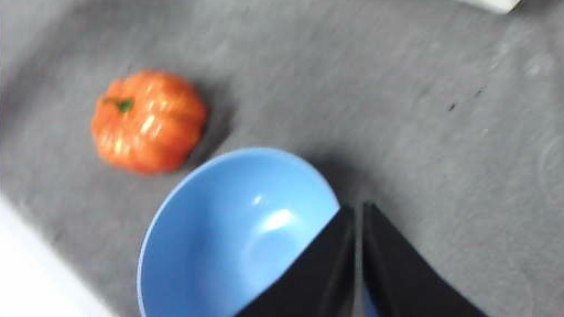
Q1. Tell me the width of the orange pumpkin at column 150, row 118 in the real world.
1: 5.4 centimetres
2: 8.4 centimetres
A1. 2

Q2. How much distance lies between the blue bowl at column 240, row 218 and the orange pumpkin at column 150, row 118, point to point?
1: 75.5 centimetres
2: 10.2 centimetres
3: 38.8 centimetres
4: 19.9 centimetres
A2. 2

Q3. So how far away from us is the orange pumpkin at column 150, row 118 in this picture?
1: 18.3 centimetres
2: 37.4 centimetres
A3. 2

